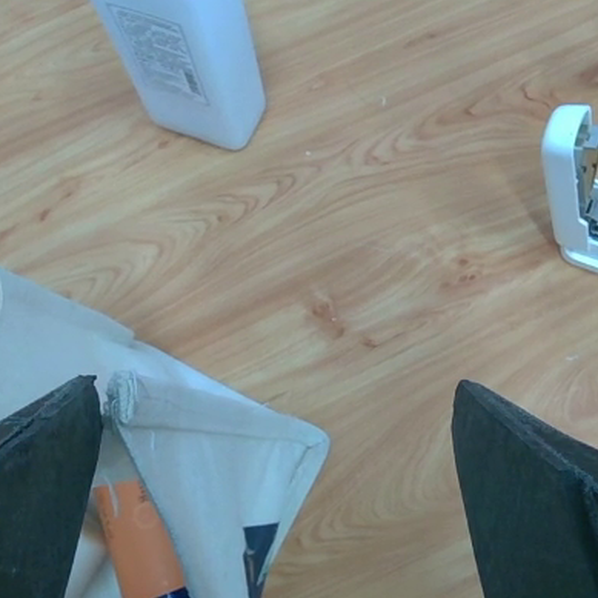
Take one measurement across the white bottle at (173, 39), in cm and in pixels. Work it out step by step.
True size ≈ 7.9 cm
Opposite edges: (119, 52), (248, 22)
Apparent size = √((248 - 119)² + (52 - 22)²) = 132 px
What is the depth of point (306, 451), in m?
0.382
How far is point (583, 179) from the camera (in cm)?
32.9
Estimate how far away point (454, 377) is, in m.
0.393
